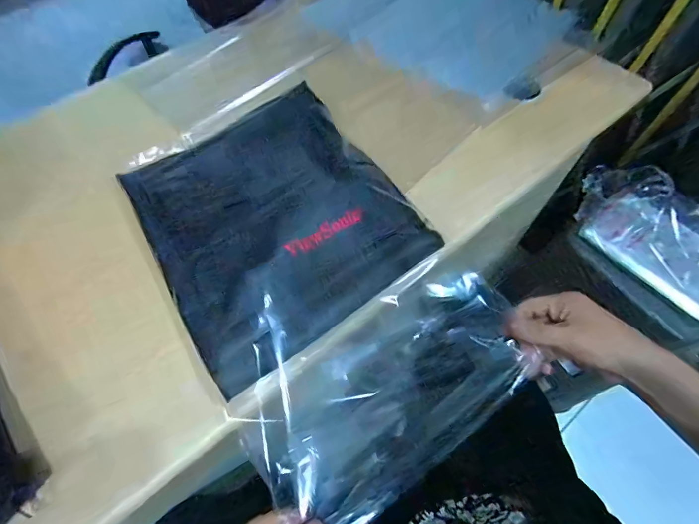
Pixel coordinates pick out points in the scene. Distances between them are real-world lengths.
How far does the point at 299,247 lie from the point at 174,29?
0.997m

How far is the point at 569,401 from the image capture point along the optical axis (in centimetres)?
56.7

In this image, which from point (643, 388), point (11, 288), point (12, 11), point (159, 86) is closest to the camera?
point (643, 388)

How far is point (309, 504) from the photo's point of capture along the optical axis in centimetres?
29.7

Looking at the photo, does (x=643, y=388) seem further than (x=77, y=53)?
No

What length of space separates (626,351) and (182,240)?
1.439ft

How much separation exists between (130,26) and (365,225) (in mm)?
1012

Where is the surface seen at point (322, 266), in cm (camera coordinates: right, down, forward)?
(-2.7, 0.5, 35.7)

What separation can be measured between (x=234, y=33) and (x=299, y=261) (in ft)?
1.457

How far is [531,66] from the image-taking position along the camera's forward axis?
49.8 cm

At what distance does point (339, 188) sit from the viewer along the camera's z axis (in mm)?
381

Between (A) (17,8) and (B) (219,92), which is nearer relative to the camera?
(B) (219,92)

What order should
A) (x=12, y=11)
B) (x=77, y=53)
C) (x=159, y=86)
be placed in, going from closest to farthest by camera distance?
(x=159, y=86) → (x=12, y=11) → (x=77, y=53)

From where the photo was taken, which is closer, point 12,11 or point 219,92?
point 219,92

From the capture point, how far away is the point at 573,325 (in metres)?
0.338

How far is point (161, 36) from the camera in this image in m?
0.982

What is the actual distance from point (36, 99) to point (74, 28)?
21.5 centimetres

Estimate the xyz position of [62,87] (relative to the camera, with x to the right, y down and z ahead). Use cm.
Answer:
(-77.3, -47.1, 95.7)

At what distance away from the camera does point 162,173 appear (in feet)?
1.403

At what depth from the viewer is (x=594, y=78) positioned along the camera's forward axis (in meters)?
0.455

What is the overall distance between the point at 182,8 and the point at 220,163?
0.840m

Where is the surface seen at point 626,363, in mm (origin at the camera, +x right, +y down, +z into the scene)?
(240, 88, 307)

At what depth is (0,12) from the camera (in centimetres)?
77.8
